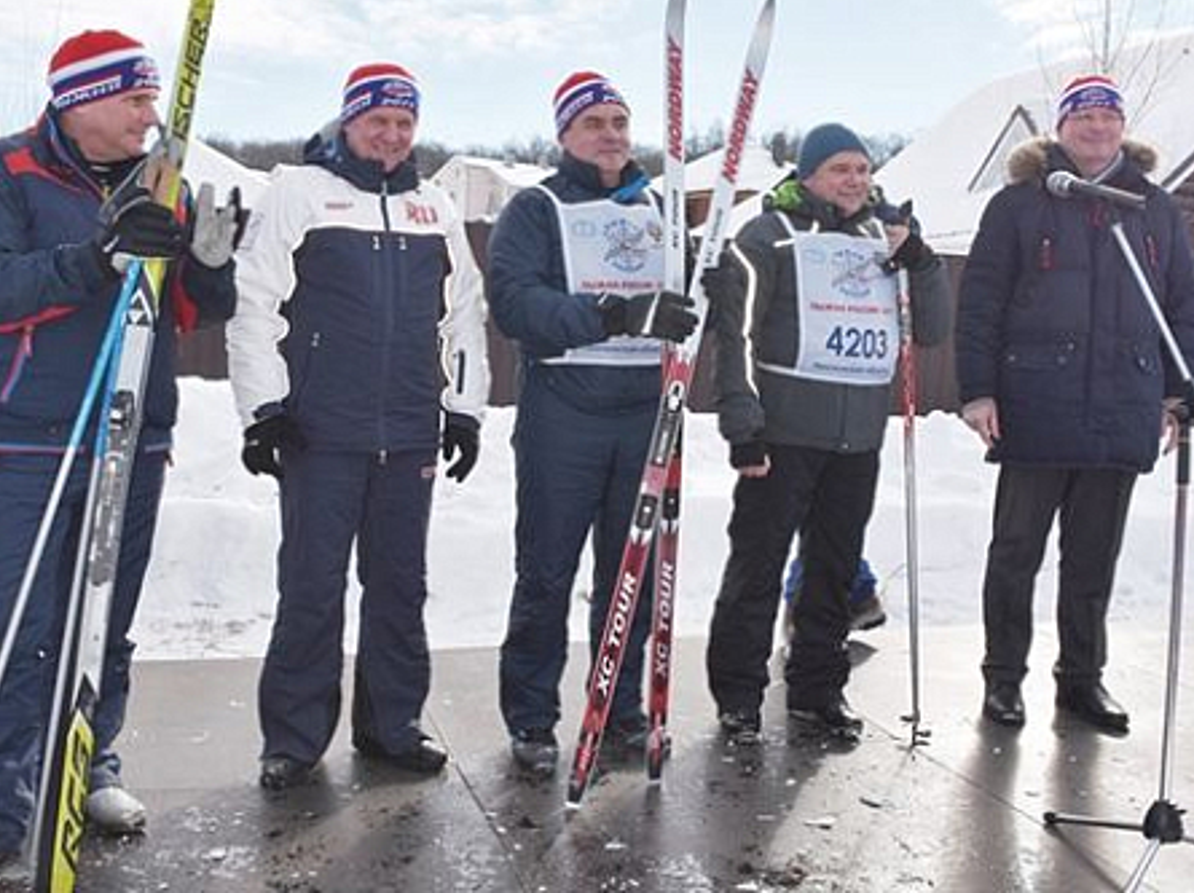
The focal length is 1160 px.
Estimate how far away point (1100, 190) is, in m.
3.23
